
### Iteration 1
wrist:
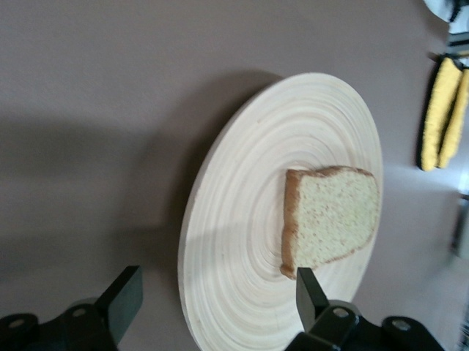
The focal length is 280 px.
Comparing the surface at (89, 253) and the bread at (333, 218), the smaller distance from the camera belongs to the surface at (89, 253).

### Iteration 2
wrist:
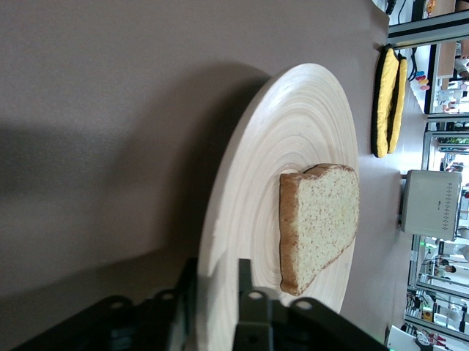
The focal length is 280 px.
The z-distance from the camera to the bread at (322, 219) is 0.29 m.
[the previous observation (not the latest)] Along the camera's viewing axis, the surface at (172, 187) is 0.22 m out.

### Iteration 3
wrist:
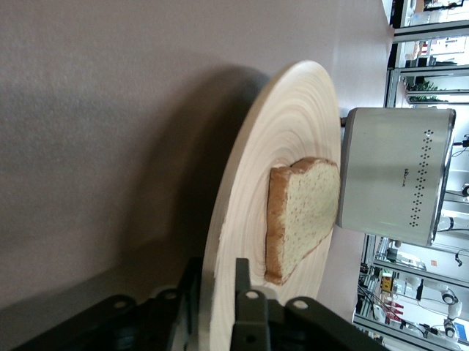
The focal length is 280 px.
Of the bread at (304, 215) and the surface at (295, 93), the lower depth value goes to the surface at (295, 93).
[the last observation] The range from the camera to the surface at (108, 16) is 0.13 m.
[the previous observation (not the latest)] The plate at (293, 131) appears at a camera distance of 0.25 m.
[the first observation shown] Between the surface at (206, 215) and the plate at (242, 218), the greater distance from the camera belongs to the plate at (242, 218).
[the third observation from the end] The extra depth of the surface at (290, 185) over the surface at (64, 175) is 0.12 m.
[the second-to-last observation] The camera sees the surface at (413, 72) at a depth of 1.05 m.
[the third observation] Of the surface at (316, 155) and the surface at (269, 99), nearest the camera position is the surface at (269, 99).
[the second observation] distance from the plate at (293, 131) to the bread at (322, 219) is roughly 0.10 m
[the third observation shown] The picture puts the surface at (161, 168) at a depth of 0.16 m.
